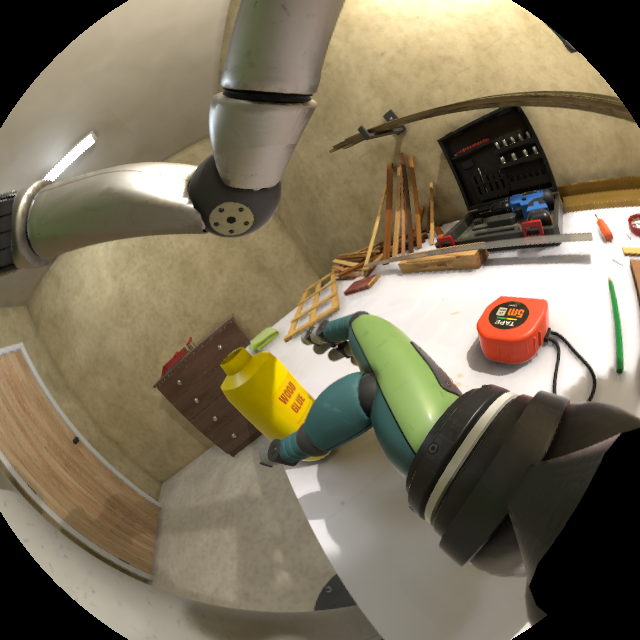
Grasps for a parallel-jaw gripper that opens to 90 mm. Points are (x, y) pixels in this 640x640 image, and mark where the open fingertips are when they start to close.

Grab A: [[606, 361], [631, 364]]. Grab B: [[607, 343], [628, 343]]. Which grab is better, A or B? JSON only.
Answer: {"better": "B", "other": "off_balance"}

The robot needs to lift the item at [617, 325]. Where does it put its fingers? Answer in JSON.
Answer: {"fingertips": [[605, 317], [626, 319]]}

